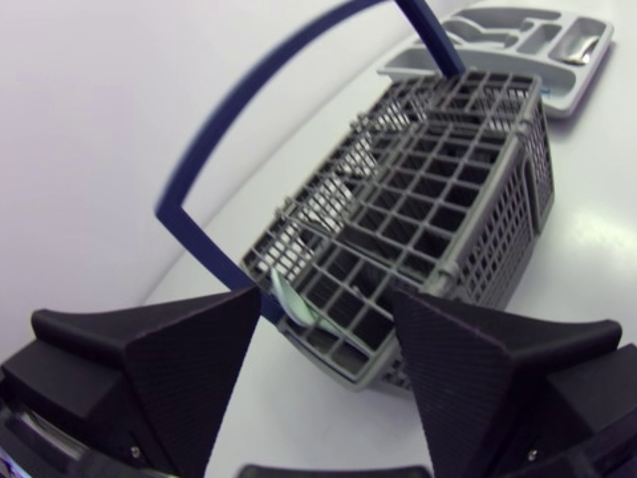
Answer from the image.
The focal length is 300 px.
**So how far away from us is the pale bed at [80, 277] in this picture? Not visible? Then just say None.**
None

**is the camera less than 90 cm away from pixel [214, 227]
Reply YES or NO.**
YES

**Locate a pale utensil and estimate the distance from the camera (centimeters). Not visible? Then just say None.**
[295, 299], 14.9 cm

